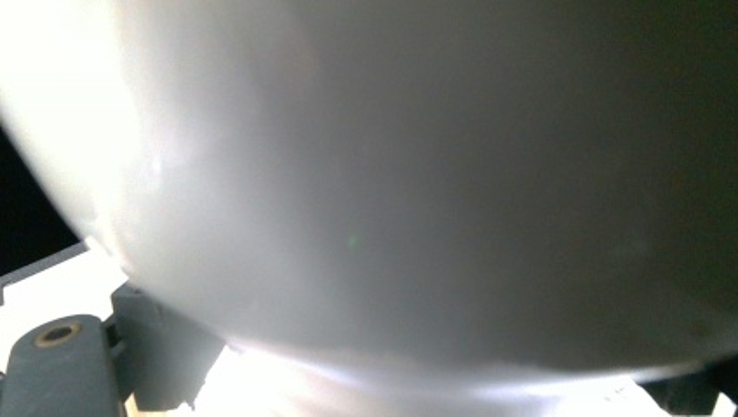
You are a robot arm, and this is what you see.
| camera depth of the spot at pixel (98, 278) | 50.6 cm |
